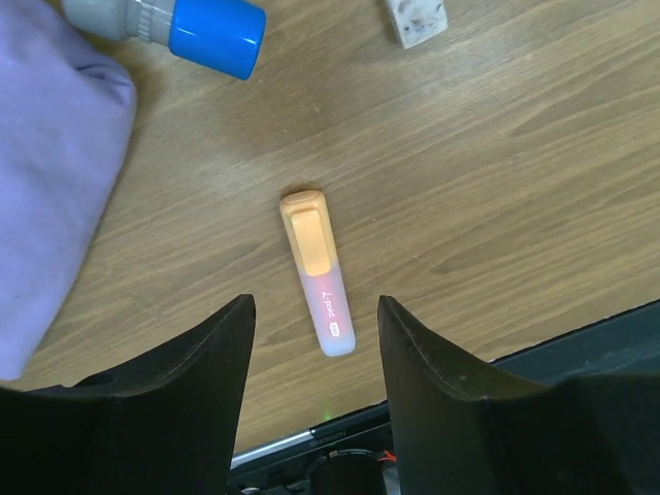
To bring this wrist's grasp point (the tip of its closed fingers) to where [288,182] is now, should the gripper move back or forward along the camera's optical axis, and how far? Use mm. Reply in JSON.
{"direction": "forward", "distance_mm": 59}

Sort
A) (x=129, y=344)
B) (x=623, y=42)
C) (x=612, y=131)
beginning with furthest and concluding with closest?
(x=129, y=344)
(x=612, y=131)
(x=623, y=42)

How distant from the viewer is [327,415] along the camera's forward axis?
12.82 inches

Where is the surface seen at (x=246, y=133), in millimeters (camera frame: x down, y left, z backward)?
(-57, 41, -192)

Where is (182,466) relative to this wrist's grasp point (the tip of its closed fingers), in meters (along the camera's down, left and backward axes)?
(0.022, 0.022, 0.073)

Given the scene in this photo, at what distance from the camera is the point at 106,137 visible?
6.25 inches

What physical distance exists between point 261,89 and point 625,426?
0.182 meters

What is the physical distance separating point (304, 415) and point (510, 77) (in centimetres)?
27.2

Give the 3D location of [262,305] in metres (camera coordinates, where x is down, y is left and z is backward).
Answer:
(0.033, 0.044, -0.252)

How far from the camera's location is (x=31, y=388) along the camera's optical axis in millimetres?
265

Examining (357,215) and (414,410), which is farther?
(357,215)

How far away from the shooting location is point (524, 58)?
19.0cm

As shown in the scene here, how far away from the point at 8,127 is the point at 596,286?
0.341m

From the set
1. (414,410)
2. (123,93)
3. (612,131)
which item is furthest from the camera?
(612,131)

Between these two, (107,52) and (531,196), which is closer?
(107,52)

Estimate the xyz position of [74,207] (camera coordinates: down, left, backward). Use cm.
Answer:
(-2.0, 11.3, -17.6)

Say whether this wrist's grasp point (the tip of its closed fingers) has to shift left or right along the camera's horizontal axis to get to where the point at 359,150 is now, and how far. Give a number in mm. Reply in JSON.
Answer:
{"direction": "right", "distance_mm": 20}

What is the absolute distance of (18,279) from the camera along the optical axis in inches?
7.30

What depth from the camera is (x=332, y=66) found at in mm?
180

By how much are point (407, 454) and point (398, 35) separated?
0.516 ft

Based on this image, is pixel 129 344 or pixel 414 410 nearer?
pixel 414 410

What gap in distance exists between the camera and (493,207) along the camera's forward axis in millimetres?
235

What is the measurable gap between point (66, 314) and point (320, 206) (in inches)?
6.49

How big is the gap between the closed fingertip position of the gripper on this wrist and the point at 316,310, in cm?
9.5

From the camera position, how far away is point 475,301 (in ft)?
0.907

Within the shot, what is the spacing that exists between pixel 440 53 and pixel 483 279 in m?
0.146

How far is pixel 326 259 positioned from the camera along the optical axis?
0.217m
